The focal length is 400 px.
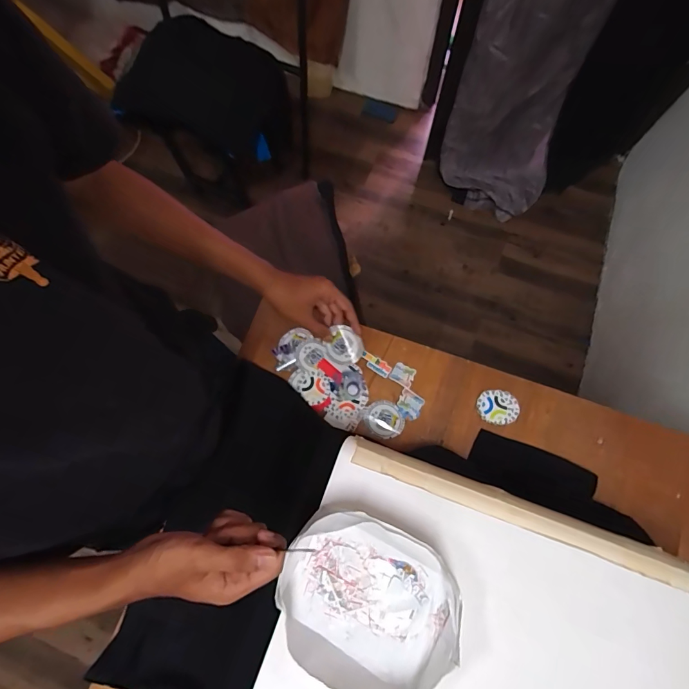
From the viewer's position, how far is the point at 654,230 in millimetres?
1649

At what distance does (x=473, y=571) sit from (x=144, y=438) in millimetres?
386

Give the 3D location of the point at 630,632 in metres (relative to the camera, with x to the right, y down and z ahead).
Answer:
(0.310, 0.312, 0.437)

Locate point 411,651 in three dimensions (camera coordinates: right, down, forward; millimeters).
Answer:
(72, 332, 437)

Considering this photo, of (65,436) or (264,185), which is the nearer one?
(65,436)

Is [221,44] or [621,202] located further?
[621,202]

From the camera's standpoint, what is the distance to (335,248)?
3.489ft

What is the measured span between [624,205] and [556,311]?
0.574 m

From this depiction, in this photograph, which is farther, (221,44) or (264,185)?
(264,185)

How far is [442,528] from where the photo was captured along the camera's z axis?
1.568ft

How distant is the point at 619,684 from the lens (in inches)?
16.75

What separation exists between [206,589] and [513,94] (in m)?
1.673

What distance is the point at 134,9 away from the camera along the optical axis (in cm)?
181.4

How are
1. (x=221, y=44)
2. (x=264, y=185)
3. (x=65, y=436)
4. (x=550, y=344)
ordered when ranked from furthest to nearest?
(x=264, y=185), (x=550, y=344), (x=221, y=44), (x=65, y=436)

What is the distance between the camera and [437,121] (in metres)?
1.628

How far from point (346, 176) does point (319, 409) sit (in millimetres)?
1379

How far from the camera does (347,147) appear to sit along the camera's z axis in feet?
5.910

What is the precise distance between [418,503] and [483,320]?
1.203 m

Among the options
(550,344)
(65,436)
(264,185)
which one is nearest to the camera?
(65,436)

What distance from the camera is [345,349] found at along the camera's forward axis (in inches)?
24.90

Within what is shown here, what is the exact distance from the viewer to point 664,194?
158.8cm

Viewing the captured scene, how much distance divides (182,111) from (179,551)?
5.715ft

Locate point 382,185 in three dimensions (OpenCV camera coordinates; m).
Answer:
(0.166, -0.688, 1.751)
